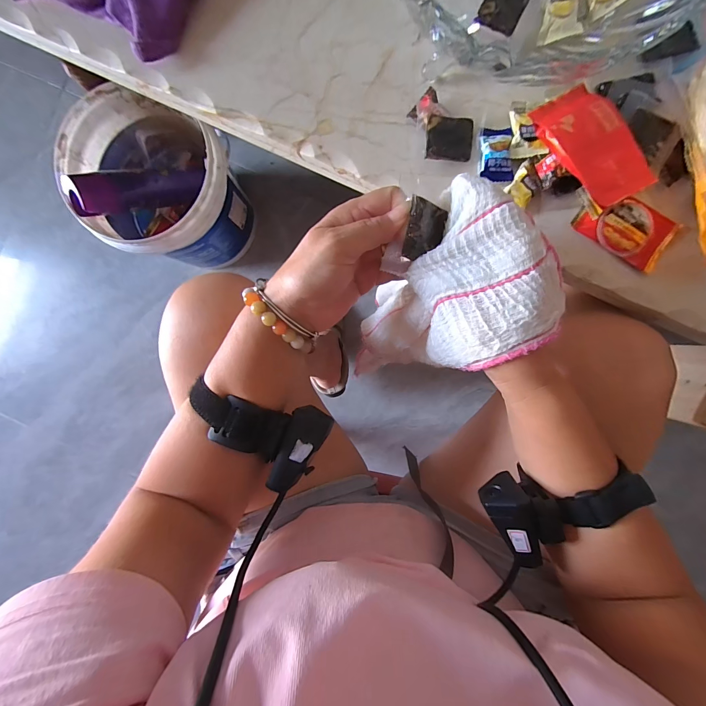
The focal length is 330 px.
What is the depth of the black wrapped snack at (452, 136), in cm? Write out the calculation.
Opposite edges: (425, 139), (473, 139)
True span: about 4.2 cm
Span in pixels = 473 - 425 = 48 px
Distance from the camera = focal length * true span / span in pixels = 330 * 4.2 / 48 = 28.9 cm
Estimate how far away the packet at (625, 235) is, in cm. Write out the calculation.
Opposite edges: (584, 199), (664, 250)
True span: about 8.3 cm
Span in pixels = sqrt((664 - 584)^2 + (250 - 199)^2) = 95 px
Distance from the camera = focal length * true span / span in pixels = 330 * 8.3 / 95 = 28.8 cm
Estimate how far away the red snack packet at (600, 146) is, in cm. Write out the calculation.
Opposite edges: (562, 95), (625, 198)
True span: about 9.8 cm
Span in pixels = sqrt((625 - 562)^2 + (198 - 95)^2) = 121 px
Distance from the camera = focal length * true span / span in pixels = 330 * 9.8 / 121 = 26.7 cm
